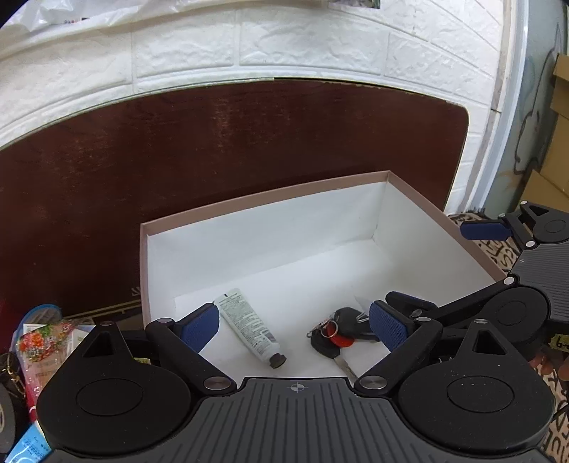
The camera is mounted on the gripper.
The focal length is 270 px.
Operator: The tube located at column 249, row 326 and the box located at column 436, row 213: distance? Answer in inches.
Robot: About 9.5 inches, straight-line.
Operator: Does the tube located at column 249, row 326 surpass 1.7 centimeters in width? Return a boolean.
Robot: true
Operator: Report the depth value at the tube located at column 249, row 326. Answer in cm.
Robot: Approximately 27.2 centimeters.
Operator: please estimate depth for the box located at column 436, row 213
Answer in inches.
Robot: 10.7 inches, roughly.
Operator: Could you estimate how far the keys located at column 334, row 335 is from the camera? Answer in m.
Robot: I'd say 0.268 meters.
